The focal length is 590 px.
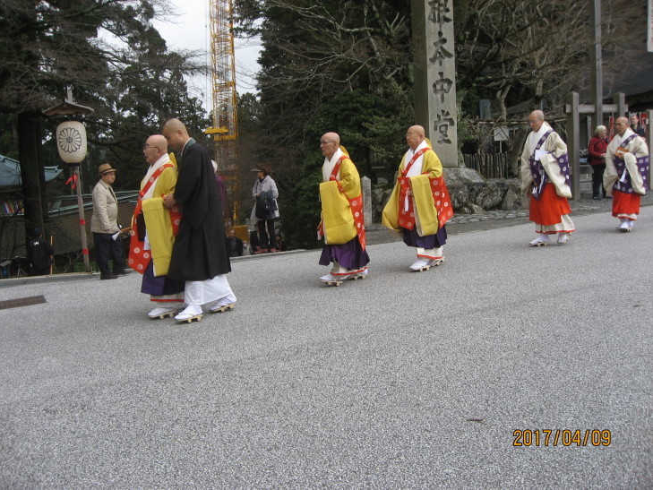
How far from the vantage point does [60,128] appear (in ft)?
34.5

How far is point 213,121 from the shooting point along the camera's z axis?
4012cm

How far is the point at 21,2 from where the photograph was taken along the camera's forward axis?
13.4 m

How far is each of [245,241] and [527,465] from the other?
17022 mm

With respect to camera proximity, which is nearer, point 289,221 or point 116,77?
point 116,77

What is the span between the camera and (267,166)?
12335 mm

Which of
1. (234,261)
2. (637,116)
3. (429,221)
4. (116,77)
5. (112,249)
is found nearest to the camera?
(429,221)

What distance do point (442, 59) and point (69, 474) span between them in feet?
43.9

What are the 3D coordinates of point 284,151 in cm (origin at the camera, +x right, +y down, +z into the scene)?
(-152, -337, 2140)

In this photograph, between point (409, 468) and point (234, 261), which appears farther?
point (234, 261)

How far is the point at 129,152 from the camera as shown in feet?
58.9

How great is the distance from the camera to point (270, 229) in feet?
42.0

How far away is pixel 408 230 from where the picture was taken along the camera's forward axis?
25.0 ft

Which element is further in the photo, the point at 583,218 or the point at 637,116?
the point at 637,116

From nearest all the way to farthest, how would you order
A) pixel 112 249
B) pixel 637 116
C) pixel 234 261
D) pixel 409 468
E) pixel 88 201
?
pixel 409 468, pixel 112 249, pixel 234 261, pixel 637 116, pixel 88 201

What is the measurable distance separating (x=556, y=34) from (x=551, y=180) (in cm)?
1157

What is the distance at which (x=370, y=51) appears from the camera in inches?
643

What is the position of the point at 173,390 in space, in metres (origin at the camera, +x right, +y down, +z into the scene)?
(-0.93, 0.88, 3.60)

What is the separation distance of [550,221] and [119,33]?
12.3m

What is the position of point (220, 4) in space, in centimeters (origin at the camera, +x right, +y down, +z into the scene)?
(-739, -1679, 4140)

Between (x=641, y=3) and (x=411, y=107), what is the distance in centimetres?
1183

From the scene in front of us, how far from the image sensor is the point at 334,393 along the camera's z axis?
3.40m

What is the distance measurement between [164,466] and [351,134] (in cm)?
1502
